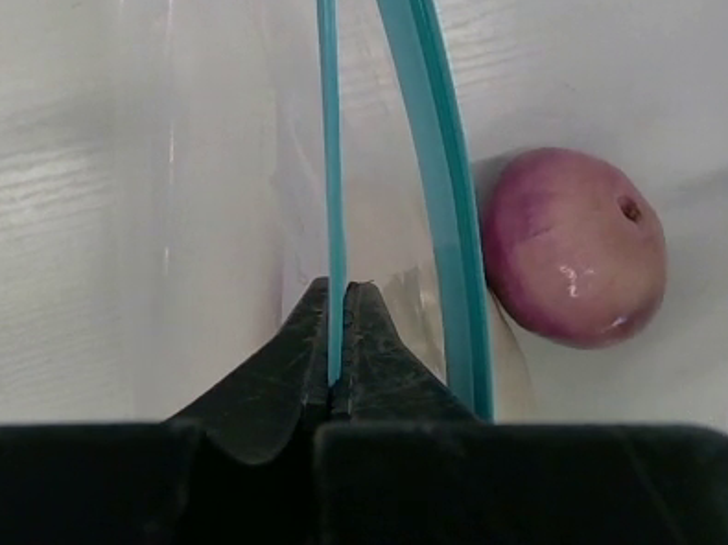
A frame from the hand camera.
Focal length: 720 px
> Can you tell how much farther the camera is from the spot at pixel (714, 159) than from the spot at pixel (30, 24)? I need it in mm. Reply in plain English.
Roughly 88mm.
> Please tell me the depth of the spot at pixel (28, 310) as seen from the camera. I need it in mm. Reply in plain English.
It's roughly 252mm from the lens.
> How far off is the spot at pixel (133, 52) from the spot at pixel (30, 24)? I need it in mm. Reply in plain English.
Roughly 34mm in a straight line.
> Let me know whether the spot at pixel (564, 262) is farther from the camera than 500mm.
no
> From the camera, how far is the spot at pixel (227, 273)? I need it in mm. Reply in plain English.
Roughly 269mm from the viewpoint.
